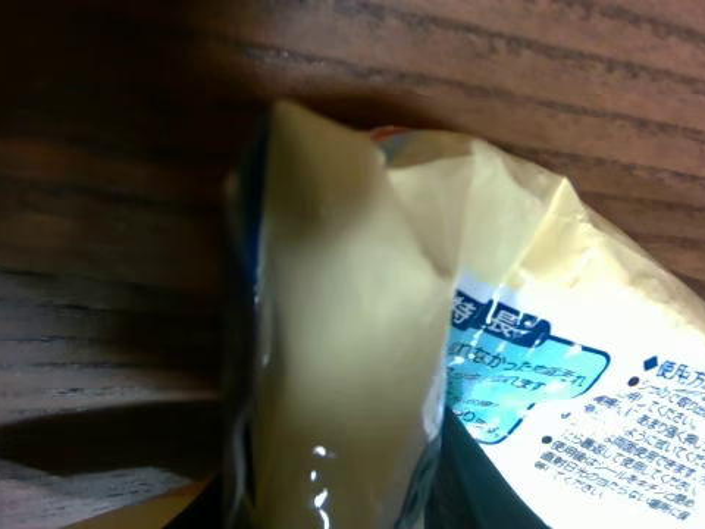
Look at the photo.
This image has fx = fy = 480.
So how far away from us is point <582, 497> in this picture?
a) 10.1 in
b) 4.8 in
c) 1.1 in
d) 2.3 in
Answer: b)
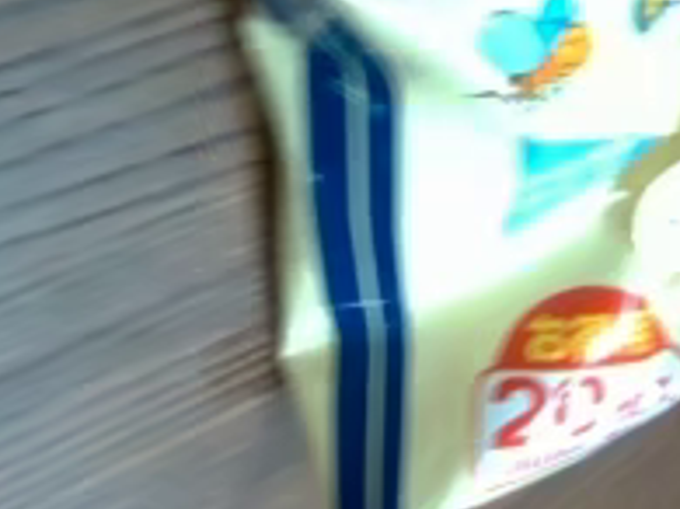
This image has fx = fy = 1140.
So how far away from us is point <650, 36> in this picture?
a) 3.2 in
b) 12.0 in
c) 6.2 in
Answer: c)
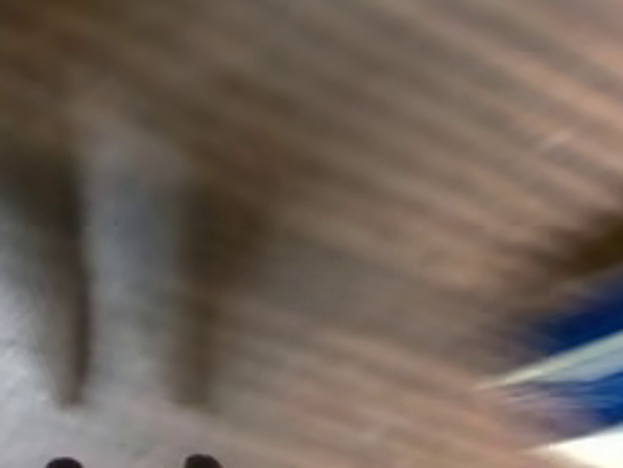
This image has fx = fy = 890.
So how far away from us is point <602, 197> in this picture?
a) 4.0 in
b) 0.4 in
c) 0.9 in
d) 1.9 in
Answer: a)
